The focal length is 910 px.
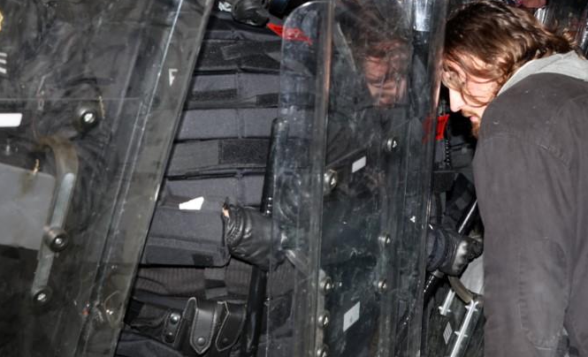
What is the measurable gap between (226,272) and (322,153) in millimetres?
670

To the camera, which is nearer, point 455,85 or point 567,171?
point 567,171

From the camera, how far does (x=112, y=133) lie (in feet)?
7.10

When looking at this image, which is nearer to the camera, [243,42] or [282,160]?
[282,160]

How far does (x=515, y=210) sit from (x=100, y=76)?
3.31 feet

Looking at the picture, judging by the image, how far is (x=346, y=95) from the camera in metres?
2.42

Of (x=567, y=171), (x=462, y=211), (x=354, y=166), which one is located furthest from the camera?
(x=462, y=211)

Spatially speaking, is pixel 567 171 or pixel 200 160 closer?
pixel 567 171

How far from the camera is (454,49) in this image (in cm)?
247

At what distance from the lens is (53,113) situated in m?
2.05

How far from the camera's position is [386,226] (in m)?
2.72

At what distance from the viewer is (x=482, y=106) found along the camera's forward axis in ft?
8.33

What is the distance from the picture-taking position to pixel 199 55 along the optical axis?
2716 millimetres

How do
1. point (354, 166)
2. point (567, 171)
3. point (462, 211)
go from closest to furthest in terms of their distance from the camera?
point (567, 171), point (354, 166), point (462, 211)

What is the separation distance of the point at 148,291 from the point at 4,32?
109 cm

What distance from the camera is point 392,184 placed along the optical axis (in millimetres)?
2724

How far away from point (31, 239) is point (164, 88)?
49cm

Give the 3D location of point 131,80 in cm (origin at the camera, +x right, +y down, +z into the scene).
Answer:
(-39, -23, 217)

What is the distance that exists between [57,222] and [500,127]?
41.4 inches

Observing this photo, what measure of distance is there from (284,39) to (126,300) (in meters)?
0.80

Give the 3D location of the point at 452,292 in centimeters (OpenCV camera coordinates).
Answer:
(59, 43, 343)

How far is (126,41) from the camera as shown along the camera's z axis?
214cm

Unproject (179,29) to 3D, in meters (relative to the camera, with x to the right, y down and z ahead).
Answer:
(-0.28, -0.36, 2.20)
